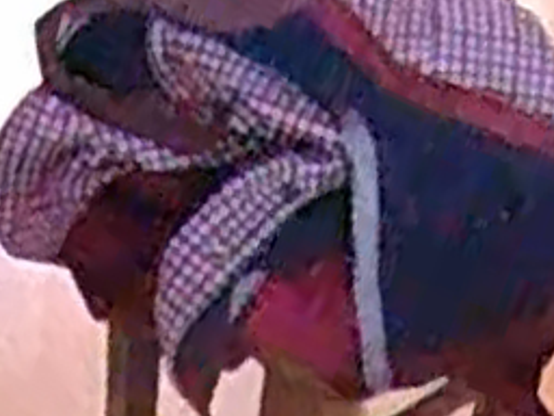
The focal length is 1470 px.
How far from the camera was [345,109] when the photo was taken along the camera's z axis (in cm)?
105.0

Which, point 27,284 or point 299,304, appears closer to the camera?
point 299,304

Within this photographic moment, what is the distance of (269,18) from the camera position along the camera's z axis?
42.63 inches

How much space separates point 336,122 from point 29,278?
91.0 cm

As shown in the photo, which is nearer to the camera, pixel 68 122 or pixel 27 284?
pixel 68 122

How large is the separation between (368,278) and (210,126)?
0.158 meters

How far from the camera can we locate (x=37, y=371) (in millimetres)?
1841

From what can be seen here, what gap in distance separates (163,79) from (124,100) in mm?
33

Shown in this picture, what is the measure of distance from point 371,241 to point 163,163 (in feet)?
0.525

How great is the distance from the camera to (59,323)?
1837 millimetres

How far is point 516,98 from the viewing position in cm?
108.5

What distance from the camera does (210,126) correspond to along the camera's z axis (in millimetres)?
1064

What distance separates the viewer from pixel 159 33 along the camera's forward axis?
1076 millimetres

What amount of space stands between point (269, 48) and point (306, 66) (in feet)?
0.097

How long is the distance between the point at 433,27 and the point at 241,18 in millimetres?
144

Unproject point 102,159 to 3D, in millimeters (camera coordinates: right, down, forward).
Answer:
(-128, -36, 1073)

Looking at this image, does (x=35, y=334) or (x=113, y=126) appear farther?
(x=35, y=334)

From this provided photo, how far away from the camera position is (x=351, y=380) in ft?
3.454

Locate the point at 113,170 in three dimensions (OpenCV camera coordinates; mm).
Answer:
(-120, -28, 1074)

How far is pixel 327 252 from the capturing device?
1046mm

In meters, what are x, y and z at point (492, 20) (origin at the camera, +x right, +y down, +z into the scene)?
(0.159, -0.138, 1.099)
